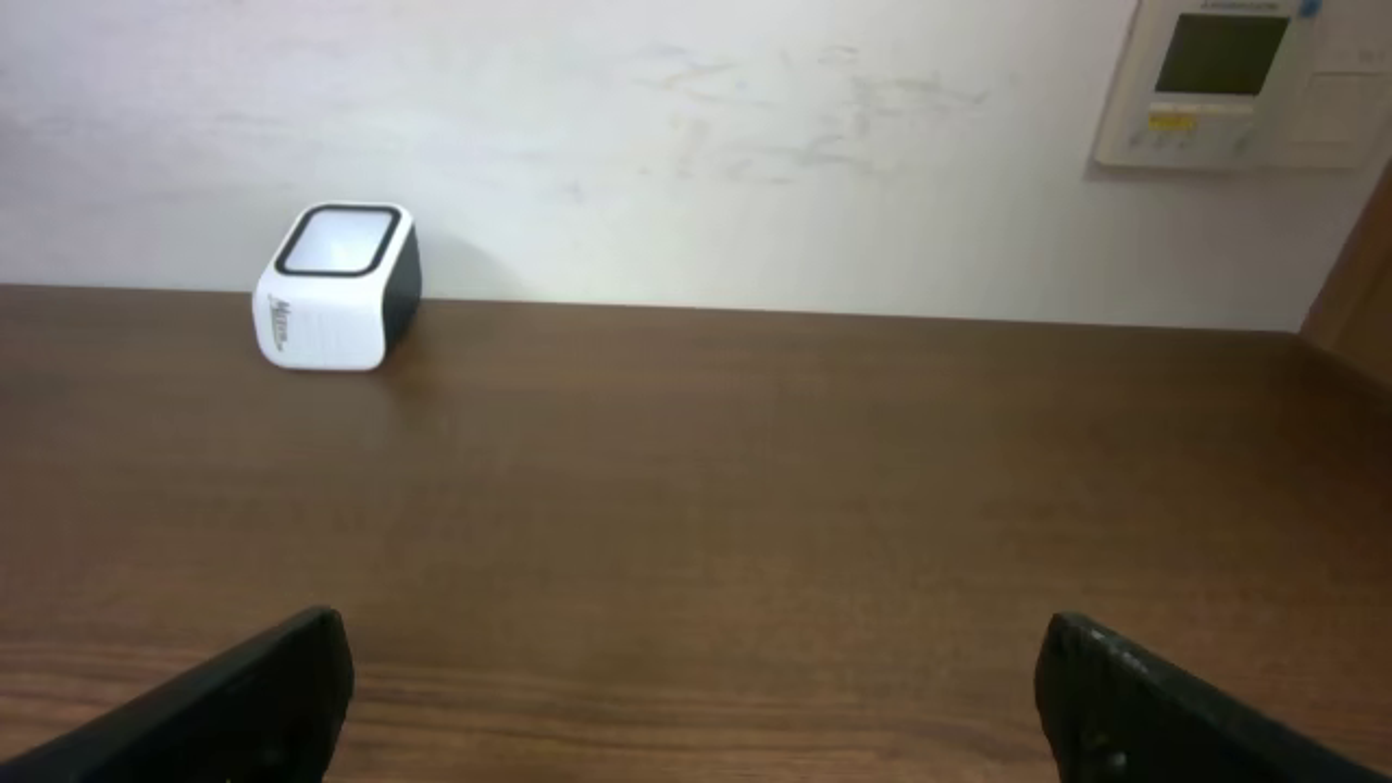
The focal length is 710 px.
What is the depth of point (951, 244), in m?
0.607
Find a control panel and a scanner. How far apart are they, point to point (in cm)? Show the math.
Control panel: at (1227, 79), depth: about 54.4 cm
Scanner: at (340, 283), depth: about 48.8 cm
Difference across the image: about 68.2 cm
Depth difference = 54.4 - 48.8 = 5.6 cm
Total distance = sqrt(difference across the image^2 + depth difference^2) = sqrt(68.2^2 + 5.6^2) = 68.4 cm
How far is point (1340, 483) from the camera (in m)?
0.440
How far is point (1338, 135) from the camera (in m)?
0.563
